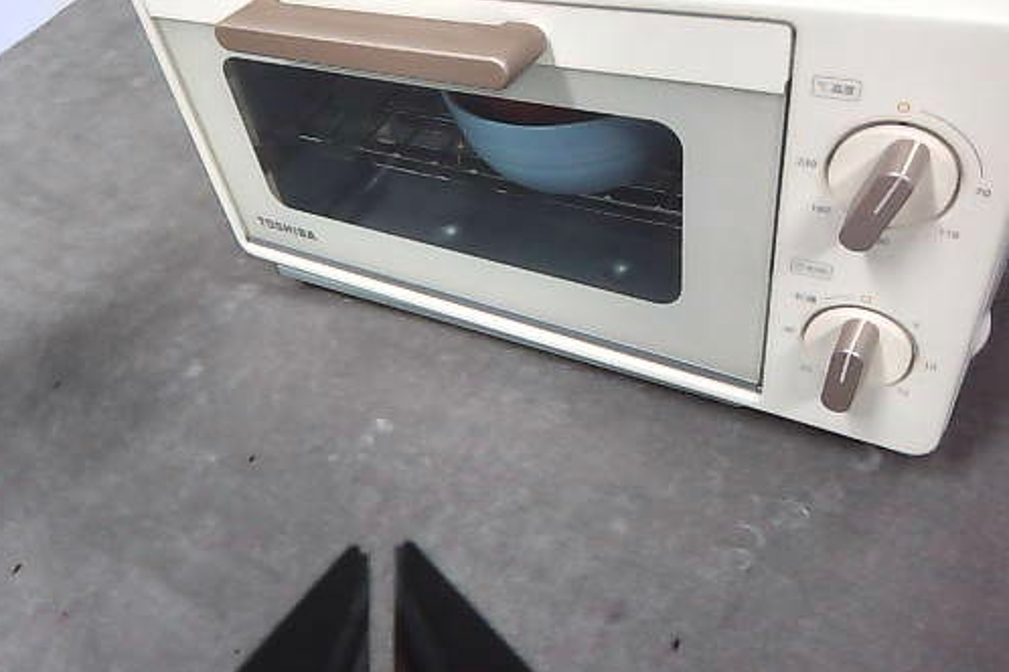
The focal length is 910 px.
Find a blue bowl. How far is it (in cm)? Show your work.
Pixel: (592, 154)
Edges: (467, 138), (653, 165)
Span in the image = √((653 − 467)² + (165 − 138)²) = 188 px
Real span ≈ 7.6 cm
Depth = focal length × real span ÷ span in the image = 910 × 7.6 ÷ 188 = 36.8 cm
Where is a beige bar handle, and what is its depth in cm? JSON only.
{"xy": [467, 53], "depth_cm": 30.3}
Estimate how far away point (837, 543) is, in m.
0.360
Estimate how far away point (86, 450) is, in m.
0.485
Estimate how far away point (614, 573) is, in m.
0.372
